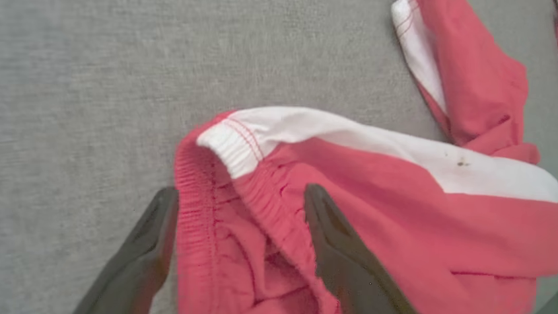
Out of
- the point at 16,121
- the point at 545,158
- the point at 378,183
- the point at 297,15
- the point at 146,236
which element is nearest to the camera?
the point at 146,236

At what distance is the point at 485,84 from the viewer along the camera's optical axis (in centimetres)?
20.4

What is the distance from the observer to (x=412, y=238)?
0.501 ft

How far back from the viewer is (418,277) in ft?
0.48

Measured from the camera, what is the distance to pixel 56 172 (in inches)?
4.27

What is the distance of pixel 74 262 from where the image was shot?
0.11 m

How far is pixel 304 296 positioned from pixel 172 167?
0.08 m

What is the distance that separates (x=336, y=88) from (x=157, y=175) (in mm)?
107

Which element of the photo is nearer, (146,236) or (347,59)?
(146,236)

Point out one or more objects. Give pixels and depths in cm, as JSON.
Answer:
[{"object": "waistband", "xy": [231, 149], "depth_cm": 11.7}]

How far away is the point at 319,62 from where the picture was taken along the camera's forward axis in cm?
17.6

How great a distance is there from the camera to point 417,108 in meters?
0.22

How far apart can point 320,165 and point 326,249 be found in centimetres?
6.6

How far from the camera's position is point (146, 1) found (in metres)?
0.13

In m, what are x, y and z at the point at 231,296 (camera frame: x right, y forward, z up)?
(-0.019, 0.124, -0.055)

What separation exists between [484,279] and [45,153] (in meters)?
0.21

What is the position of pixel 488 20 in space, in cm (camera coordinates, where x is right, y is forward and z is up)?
(16.8, 27.7, 10.9)

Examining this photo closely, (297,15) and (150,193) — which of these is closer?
(150,193)
